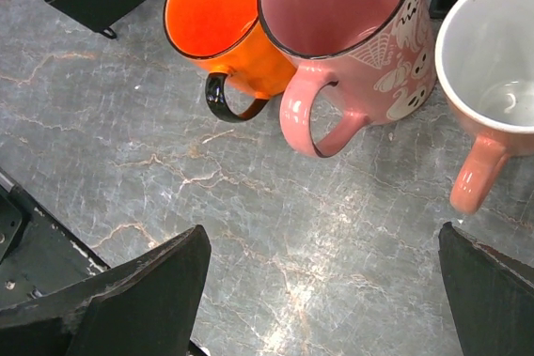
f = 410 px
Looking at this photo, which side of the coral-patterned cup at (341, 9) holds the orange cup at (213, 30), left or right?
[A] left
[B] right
[A]
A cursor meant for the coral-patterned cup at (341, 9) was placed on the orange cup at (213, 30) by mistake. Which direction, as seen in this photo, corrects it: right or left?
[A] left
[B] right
[B]
